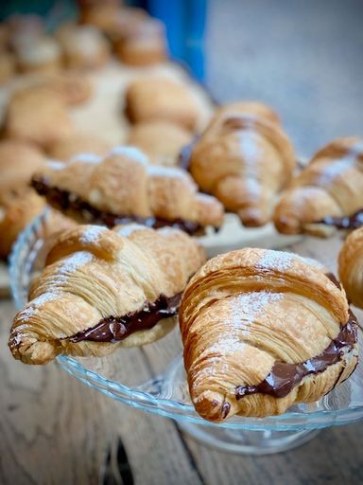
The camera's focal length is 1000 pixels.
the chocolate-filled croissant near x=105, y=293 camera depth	0.577 meters
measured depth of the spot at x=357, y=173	0.708 meters
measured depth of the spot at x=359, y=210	0.709 meters
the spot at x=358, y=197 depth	0.703 meters
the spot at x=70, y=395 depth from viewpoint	0.735 meters
